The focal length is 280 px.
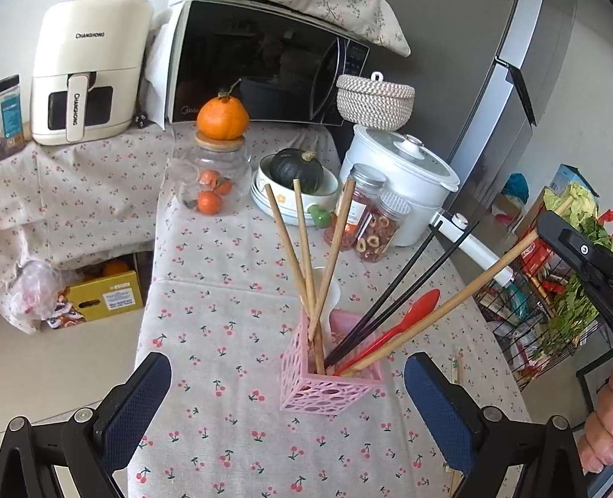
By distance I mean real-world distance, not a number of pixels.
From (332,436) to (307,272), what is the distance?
187mm

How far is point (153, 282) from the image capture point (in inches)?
13.37

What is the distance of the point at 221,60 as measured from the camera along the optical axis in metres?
0.410

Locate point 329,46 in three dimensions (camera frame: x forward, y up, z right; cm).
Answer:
(51.2, 46.0, 6.0)

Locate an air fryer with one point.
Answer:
(84, 71)

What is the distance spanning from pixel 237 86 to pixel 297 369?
50.9 centimetres

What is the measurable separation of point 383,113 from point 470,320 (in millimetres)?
440

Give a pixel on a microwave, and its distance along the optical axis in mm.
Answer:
(261, 62), 464 mm

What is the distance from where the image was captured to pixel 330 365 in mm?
262

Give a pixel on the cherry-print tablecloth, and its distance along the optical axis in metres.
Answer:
(252,468), 0.204 metres

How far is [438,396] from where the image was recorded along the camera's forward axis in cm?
7.8

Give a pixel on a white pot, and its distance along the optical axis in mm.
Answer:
[402,172], 442 mm

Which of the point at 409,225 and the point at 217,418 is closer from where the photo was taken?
the point at 217,418

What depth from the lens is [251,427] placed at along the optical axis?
0.777 feet

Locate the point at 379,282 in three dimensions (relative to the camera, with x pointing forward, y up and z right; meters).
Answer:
(0.471, -0.056, 0.127)

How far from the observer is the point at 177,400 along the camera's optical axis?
0.232m

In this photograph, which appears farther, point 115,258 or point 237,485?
point 115,258

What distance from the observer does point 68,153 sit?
353 mm

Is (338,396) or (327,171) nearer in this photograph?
(338,396)

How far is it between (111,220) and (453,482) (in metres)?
0.747

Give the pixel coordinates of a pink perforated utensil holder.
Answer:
[324, 384]

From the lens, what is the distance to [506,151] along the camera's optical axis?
32.59 inches

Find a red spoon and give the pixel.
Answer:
[408,315]
